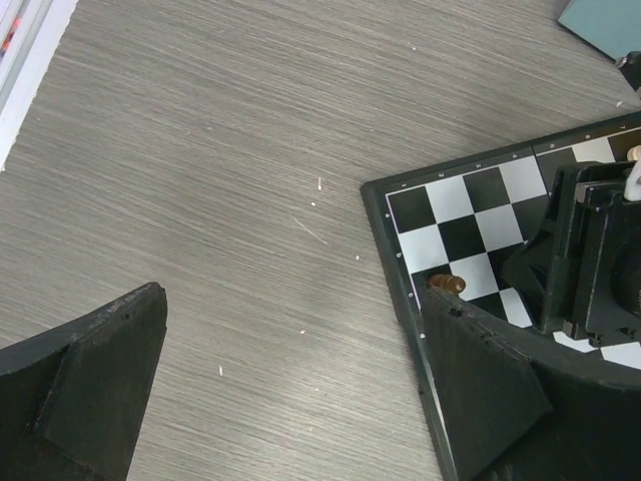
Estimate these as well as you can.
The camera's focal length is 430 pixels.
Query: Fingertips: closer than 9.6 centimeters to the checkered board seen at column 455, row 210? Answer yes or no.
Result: No.
